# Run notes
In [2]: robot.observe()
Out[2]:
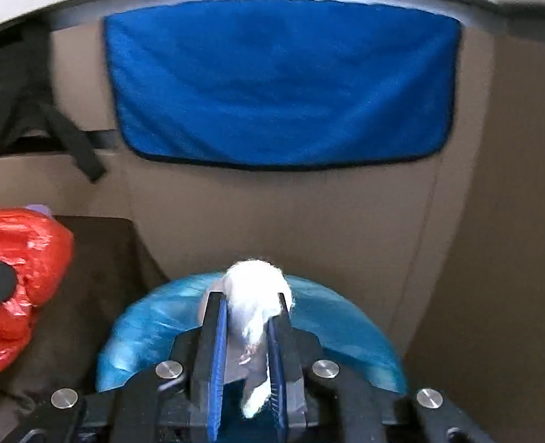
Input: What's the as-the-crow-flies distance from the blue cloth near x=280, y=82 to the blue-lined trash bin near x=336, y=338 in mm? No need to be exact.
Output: 233
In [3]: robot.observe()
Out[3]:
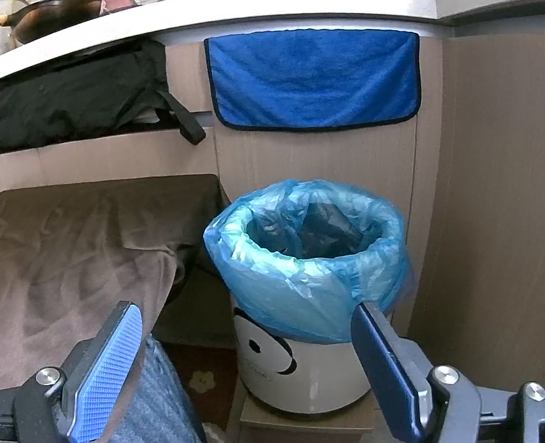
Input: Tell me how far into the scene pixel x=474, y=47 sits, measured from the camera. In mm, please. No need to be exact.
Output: 383
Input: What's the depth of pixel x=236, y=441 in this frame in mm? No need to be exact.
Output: 601
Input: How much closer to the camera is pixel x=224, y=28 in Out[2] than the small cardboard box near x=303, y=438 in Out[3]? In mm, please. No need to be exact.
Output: 205
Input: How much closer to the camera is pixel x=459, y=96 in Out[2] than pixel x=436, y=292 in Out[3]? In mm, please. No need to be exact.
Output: 295
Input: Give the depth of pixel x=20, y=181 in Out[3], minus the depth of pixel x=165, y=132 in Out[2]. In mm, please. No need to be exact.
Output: 351
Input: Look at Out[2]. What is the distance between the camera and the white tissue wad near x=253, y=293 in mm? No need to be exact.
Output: 121
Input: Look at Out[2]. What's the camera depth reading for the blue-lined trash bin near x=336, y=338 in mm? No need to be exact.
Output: 262
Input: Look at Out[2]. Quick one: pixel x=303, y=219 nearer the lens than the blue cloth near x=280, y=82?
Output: nope
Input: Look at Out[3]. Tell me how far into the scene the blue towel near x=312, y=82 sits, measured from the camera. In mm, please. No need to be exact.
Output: 535
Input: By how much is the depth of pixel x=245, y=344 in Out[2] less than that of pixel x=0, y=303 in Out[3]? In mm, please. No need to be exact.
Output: 178
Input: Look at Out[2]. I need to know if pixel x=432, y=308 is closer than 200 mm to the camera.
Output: nope
